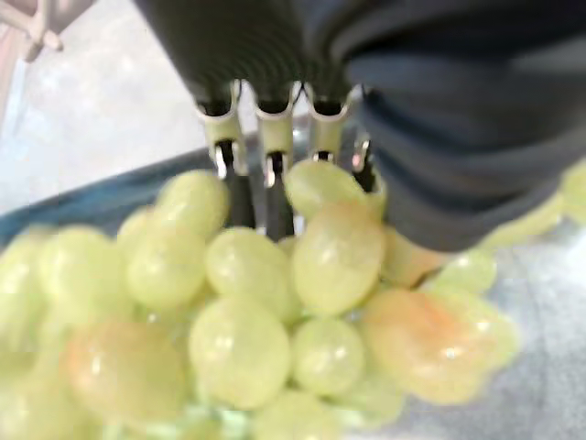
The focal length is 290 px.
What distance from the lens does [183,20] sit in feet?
0.228

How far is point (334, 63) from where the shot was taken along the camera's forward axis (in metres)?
0.063

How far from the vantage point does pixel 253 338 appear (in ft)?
0.272

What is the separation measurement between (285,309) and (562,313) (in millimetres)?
128

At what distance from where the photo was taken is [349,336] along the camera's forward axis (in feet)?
0.297

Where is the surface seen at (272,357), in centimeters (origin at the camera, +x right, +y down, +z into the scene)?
(-0.8, 3.6, 8.6)

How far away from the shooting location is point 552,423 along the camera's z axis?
0.129 meters

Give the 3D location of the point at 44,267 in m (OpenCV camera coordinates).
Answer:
(-0.085, 0.010, 0.096)

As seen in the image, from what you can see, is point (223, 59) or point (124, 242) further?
point (124, 242)

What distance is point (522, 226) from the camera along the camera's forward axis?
3.06 inches

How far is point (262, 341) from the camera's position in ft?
0.278

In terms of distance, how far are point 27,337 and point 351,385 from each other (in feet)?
0.358

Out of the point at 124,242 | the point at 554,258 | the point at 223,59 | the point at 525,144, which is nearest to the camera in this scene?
the point at 525,144

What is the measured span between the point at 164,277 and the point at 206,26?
0.229 ft

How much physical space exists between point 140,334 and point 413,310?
8.3 centimetres

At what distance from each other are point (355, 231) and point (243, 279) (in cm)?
3.7

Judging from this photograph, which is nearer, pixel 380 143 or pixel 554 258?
pixel 380 143

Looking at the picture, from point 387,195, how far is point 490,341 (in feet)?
0.177

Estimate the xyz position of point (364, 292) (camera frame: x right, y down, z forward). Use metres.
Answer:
(0.021, 0.017, 0.089)

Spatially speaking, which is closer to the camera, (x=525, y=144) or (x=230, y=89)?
(x=525, y=144)

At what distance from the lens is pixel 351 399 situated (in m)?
0.092

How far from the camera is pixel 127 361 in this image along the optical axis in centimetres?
9.4

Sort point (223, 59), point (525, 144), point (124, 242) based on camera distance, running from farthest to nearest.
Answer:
1. point (124, 242)
2. point (223, 59)
3. point (525, 144)
